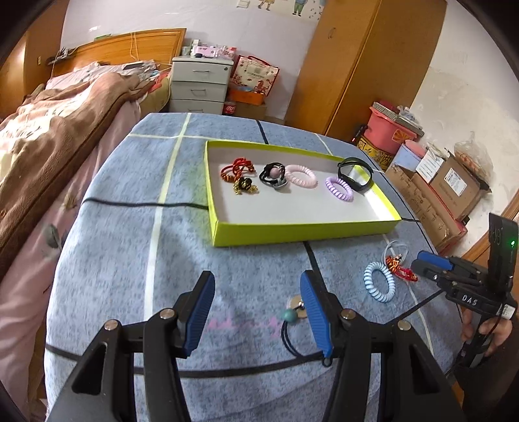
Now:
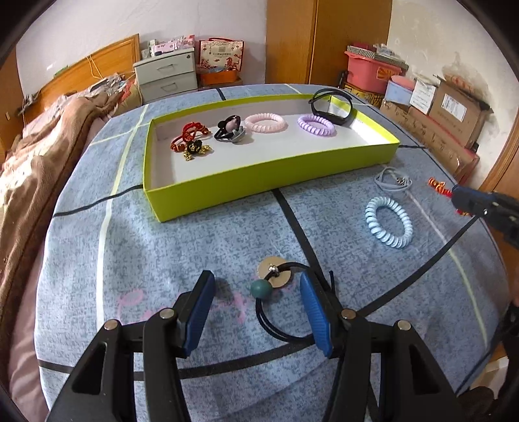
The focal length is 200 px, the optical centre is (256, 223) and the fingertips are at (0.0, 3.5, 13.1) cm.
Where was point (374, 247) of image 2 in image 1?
[366, 299]
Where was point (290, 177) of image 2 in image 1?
[317, 235]
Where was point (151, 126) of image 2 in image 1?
[205, 148]
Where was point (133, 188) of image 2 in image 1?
[185, 205]
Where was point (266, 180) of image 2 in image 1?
[304, 235]
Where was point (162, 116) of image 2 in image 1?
[214, 140]
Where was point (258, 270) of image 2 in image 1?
[291, 302]
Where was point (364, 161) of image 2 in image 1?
[370, 230]
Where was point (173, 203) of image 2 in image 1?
[234, 237]
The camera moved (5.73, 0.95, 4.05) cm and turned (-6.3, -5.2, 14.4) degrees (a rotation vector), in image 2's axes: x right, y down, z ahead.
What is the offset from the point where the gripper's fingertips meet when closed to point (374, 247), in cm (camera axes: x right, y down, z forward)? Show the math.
In image 1: (366, 299)
Lens distortion: too large to triangulate
Depth ≈ 13.6 cm
Right of the camera ≈ 9.3 cm
Down from the camera ≈ 1.9 cm
Offset = (right, down, depth) − fingertips = (9.3, 1.9, 13.6) − (0.0, 3.5, 13.1) = (9.3, -1.6, 0.5) cm
Would closing now pinch that exact spot? no
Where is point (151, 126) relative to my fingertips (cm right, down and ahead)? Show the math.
In image 1: (205, 148)
Lens distortion: too large to triangulate
Depth ≈ 19.2 cm
Right of the camera ≈ -12.4 cm
Down from the camera ≈ -11.4 cm
Offset = (right, down, depth) − fingertips = (-12.4, -11.4, 19.2) − (0.0, 3.5, 13.1) = (-12.4, -14.9, 6.1) cm
Would closing now pinch that exact spot? no
